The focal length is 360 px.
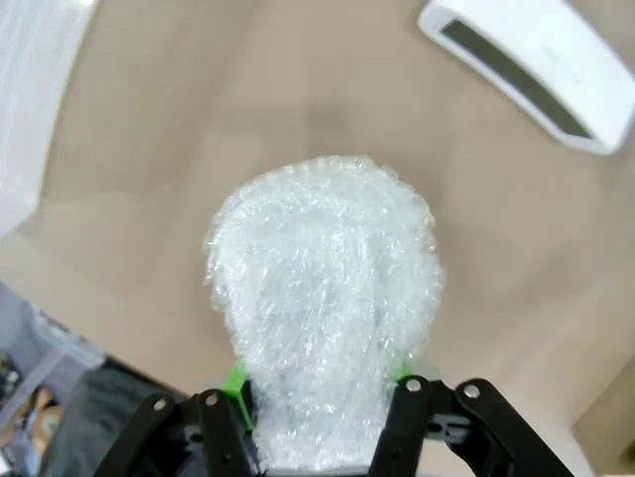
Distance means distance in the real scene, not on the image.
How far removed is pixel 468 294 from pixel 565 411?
0.23 meters

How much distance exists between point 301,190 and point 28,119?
0.917ft

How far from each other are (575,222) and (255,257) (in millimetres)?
259

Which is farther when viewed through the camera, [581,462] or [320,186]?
[581,462]

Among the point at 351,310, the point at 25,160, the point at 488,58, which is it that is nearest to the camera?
the point at 351,310

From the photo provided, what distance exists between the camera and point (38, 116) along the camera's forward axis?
0.721 ft

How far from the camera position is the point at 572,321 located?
0.27 meters

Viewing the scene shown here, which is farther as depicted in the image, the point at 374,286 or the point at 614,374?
the point at 614,374

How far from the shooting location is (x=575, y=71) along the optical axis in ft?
0.45

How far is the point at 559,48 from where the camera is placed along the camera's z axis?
133mm

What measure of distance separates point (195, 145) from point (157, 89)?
0.05 meters

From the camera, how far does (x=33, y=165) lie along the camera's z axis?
23.4 cm

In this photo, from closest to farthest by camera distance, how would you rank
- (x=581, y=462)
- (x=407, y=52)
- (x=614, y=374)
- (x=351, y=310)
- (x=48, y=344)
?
(x=351, y=310) → (x=407, y=52) → (x=614, y=374) → (x=581, y=462) → (x=48, y=344)

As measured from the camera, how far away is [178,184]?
245 millimetres

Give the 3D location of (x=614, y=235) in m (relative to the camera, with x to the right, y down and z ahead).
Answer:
(0.255, -0.008, 0.238)

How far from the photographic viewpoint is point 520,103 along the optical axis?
0.20m

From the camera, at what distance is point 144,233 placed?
0.26 m

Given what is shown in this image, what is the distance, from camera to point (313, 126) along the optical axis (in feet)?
0.74

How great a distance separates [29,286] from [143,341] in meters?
0.15

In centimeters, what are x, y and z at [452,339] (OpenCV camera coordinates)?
(11.1, 8.0, 28.2)

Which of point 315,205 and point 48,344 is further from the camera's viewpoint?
point 48,344

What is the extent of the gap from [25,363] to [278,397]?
8.336ft

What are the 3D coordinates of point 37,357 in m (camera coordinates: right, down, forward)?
(-1.711, 0.684, 1.623)
